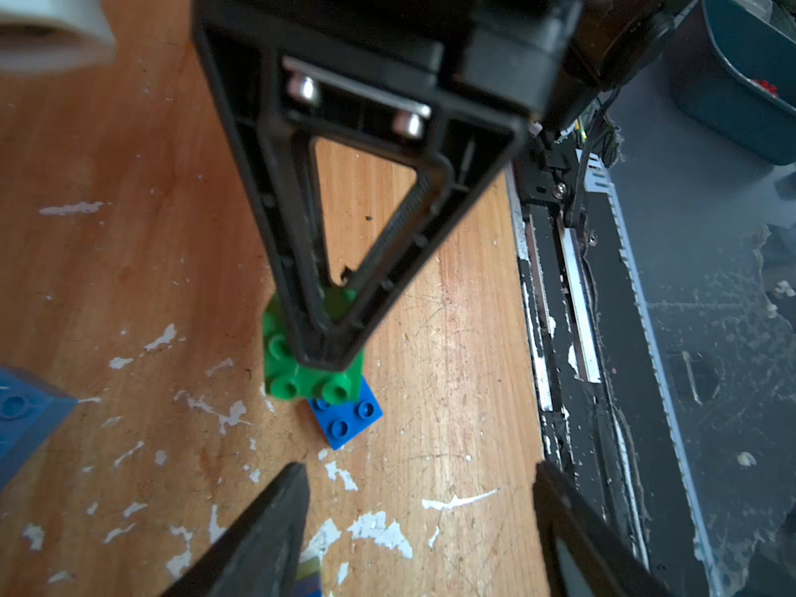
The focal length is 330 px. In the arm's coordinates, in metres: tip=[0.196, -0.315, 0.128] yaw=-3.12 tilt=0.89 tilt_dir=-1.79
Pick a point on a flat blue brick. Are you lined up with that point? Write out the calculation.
Flat blue brick: pixel (349, 419)
Where the gripper would land, going straight down: (365, 455)
Gap right in the image ≈ -0.013 m
Gap up in the image ≈ 0.017 m
Image right, in the arm's axes = (cos(yaw), sin(yaw)) = (cos(-3.12), sin(-3.12)) = (-1.000, -0.022)
Image up, in the arm's axes = (-sin(yaw), cos(yaw)) = (0.022, -1.000)
Move = gap right × image right + gap up × image up = -0.013 × (-1.000, -0.022) + 0.017 × (0.022, -1.000) = (0.013, -0.017) m
Target = tip + move = (0.196, -0.315) + (0.013, -0.017) = (0.209, -0.332) m
Length of the move = √(0.013² + (-0.017)²) = 0.021 m
Lined up (within 0.02 m)? 0.021 ≥ 0.02, so no
